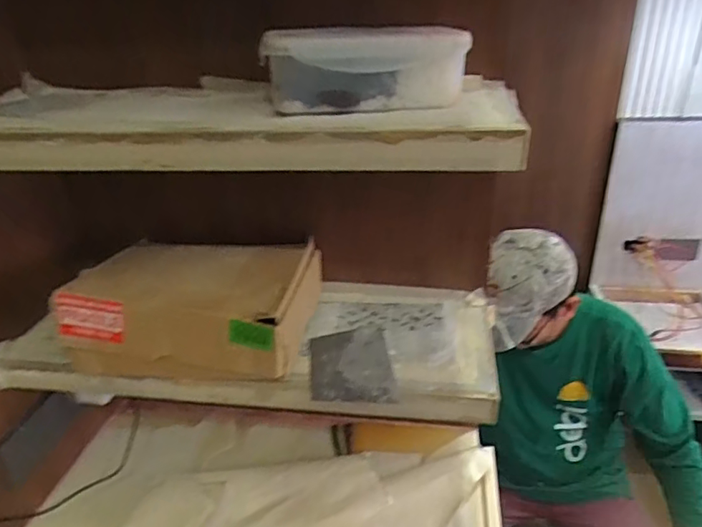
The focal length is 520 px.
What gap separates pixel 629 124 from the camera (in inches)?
55.98

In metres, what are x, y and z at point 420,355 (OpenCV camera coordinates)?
(0.083, 0.110, 0.628)

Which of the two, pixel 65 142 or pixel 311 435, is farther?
pixel 311 435

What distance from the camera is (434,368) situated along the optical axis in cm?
61.2

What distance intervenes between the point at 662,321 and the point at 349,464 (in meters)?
1.23

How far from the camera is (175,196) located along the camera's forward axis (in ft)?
2.21

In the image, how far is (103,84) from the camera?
0.71 metres

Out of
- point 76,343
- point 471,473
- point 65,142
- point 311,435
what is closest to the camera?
point 65,142

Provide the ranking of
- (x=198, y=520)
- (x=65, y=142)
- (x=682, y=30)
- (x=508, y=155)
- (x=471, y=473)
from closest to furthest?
(x=508, y=155) → (x=65, y=142) → (x=198, y=520) → (x=471, y=473) → (x=682, y=30)

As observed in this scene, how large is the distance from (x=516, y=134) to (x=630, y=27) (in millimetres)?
2233

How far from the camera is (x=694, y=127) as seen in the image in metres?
1.52

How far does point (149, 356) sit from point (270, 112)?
31.0 centimetres

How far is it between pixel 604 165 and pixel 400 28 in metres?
2.14

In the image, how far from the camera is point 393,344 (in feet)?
2.13

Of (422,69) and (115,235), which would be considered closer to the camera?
(422,69)

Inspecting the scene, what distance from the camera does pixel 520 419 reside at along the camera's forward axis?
47.56 inches

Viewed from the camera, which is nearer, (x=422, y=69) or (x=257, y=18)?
(x=422, y=69)

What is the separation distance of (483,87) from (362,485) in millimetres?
539

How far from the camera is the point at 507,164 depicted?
44.8 centimetres

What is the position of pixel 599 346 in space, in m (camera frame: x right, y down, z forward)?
(0.539, 0.181, 1.138)

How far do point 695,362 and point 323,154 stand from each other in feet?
4.62

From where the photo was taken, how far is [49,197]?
2.356 ft

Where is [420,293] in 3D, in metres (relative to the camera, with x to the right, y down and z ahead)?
(0.098, 0.043, 0.743)
